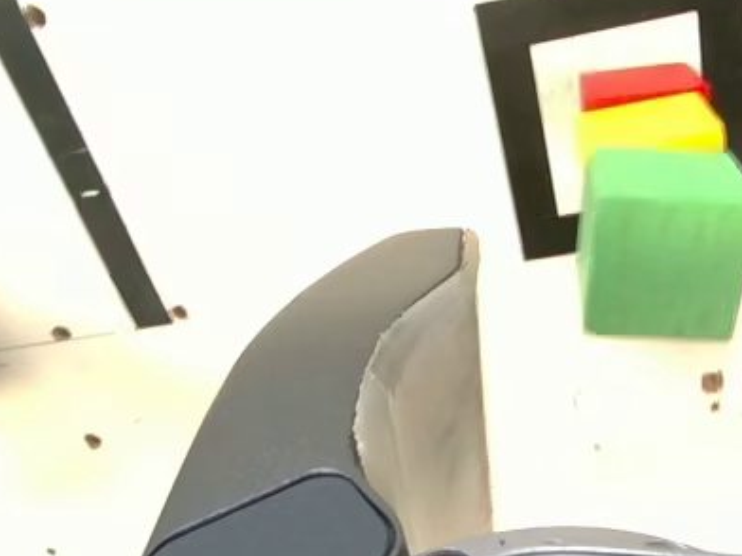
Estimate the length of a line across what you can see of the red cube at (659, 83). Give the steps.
Real span ~ 4.2 cm
Opposite edges: (580, 91), (704, 79)
Span in pixels = sqrt((704 - 580)**2 + (91 - 79)**2) = 125 px
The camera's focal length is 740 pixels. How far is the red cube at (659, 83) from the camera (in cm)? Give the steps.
Distance = focal length * real span / span in pixels = 740 * 4.2 / 125 = 24.9 cm
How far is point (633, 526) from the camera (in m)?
0.391
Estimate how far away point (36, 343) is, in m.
0.364
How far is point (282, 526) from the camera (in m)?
0.069
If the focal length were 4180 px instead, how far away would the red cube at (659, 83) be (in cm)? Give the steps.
Distance = focal length * real span / span in pixels = 4180 * 4.2 / 125 = 140.4 cm
